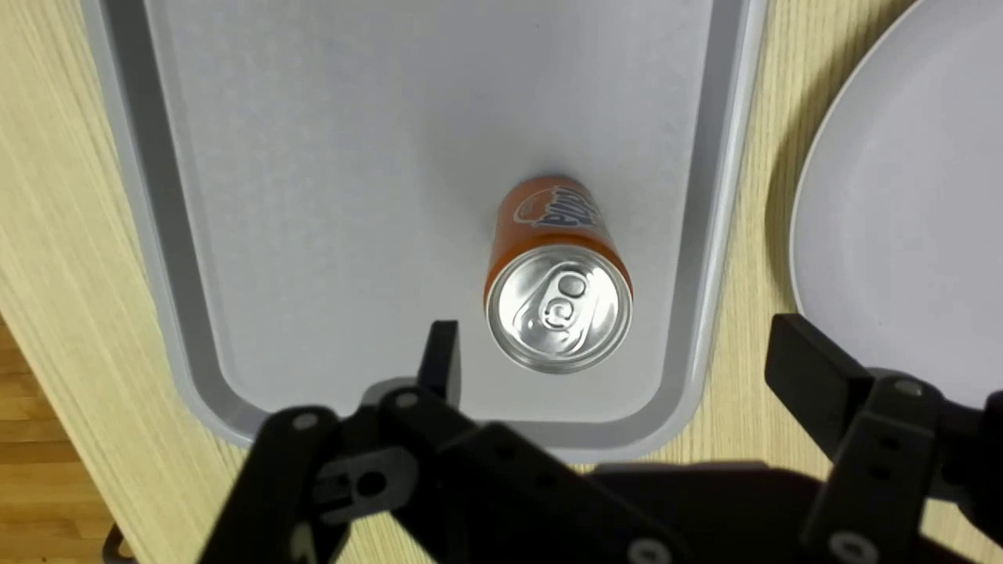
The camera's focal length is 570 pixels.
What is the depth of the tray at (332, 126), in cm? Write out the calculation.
Real size ≈ 30.5 cm
Edges: (137, 231), (727, 231)
Size in pixels = 727 - 137 = 590 px
Depth = focal length · real size / size in pixels = 570 · 30.5 / 590 = 29.5 cm
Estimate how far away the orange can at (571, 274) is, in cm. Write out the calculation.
Real size ≈ 5.0 cm
Edges: (488, 274), (628, 274)
Size in pixels = 628 - 488 = 140 px
Depth = focal length · real size / size in pixels = 570 · 5.0 / 140 = 20.4 cm
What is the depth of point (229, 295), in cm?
32.8
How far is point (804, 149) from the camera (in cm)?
29.2
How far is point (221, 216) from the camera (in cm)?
31.0
